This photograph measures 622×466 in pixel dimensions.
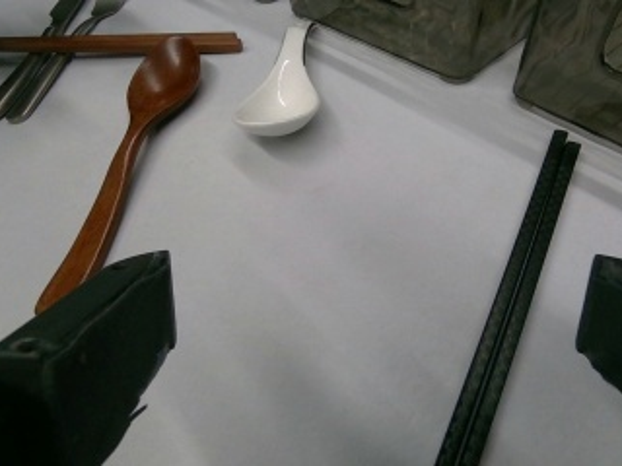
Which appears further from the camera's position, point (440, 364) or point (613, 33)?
point (613, 33)

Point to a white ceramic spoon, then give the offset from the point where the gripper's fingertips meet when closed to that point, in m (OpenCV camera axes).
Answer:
[280,92], offset (-0.030, -0.080, 0.111)

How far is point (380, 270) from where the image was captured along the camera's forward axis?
160 mm

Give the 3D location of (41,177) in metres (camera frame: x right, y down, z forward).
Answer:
(-0.141, -0.029, 0.227)

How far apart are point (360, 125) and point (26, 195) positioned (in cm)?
17.3

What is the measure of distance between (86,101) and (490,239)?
0.820 ft

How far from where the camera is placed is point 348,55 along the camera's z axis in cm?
25.6

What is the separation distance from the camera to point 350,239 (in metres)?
0.171

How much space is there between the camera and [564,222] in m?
0.159

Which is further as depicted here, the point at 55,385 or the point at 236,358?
the point at 236,358

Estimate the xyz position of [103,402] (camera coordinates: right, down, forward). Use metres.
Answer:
(-0.030, 0.025, 0.064)

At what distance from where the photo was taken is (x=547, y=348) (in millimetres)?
131

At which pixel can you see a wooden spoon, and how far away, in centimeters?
(129, 146), 21.4 centimeters

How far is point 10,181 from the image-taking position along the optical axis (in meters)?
0.230

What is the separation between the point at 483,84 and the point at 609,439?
173 millimetres

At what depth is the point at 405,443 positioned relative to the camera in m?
0.122

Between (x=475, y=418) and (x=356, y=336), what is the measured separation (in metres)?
0.044

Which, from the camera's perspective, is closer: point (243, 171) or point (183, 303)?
point (183, 303)

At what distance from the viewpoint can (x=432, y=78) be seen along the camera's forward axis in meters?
0.228
